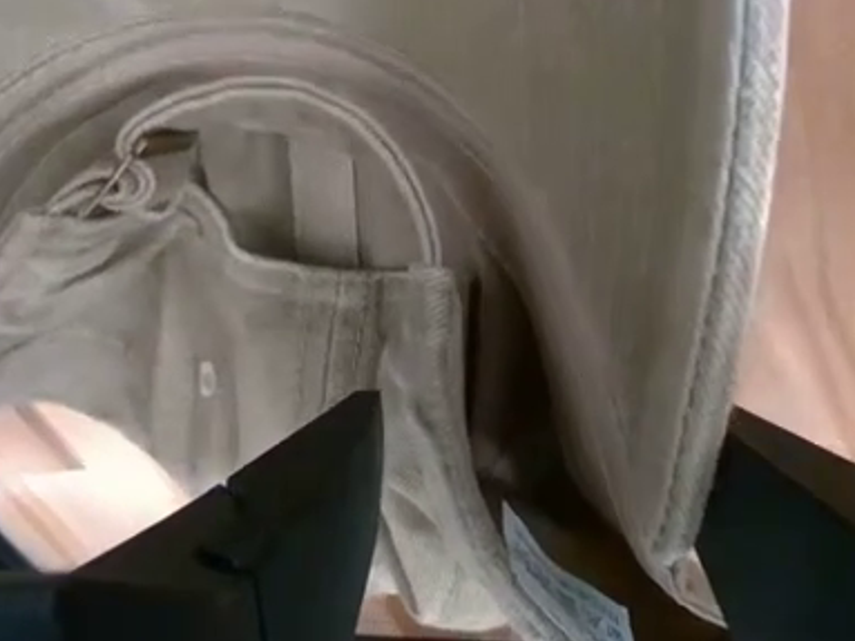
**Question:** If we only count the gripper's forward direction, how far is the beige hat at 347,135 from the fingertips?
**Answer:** 40 millimetres

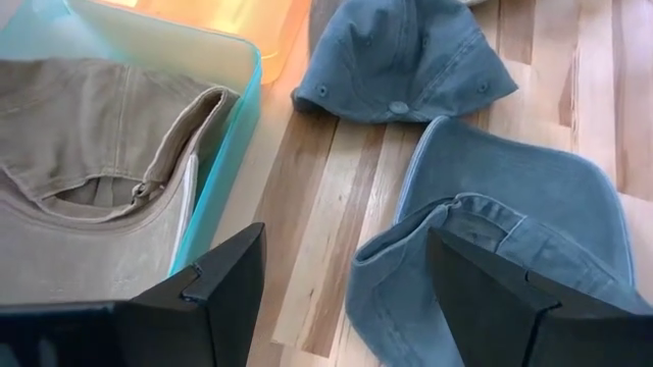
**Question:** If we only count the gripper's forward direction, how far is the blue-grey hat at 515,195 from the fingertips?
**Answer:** 161 millimetres

